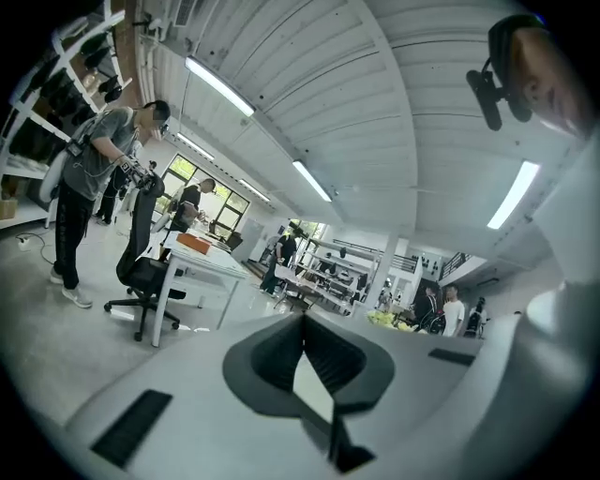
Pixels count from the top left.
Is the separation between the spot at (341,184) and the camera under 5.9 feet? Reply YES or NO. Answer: NO
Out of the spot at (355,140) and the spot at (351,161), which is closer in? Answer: spot at (355,140)
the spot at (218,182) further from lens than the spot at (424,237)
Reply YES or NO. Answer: YES
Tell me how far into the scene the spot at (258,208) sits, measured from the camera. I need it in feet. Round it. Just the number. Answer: 16
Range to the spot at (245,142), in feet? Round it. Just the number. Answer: 8
